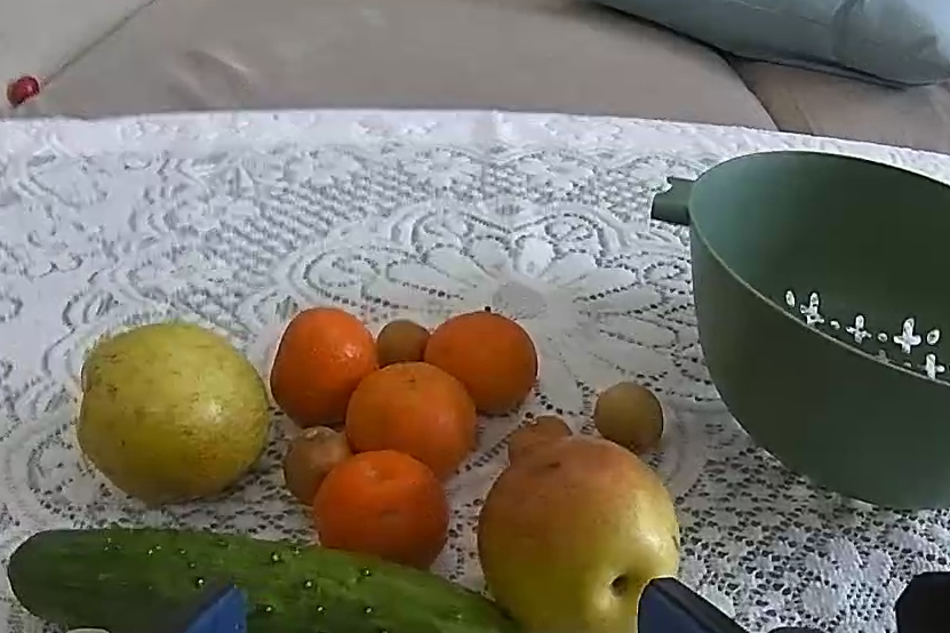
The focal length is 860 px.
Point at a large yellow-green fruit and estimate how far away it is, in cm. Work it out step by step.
Position in the image: (172, 405)
Edges: (156, 325), (186, 499)
Apparent size = sqrt((186 - 156)**2 + (499 - 325)**2) = 177 px
Real size ~ 6.0 cm
Distance = focal length * real size / apparent size = 860 * 6.0 / 177 = 29.2 cm
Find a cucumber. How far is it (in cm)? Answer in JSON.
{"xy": [330, 616], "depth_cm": 22.3}
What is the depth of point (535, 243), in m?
0.45
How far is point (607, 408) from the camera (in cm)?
31.9
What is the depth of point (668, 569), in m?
0.23
